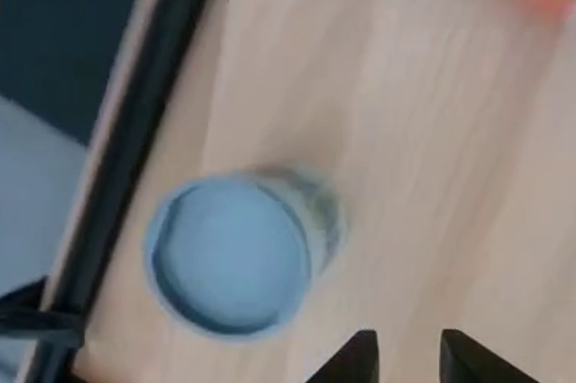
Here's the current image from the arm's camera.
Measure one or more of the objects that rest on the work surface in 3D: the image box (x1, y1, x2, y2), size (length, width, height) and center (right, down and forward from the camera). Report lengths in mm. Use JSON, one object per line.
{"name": "white round container", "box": [145, 166, 345, 340], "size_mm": [61, 61, 83], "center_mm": [-11, 21, 226]}

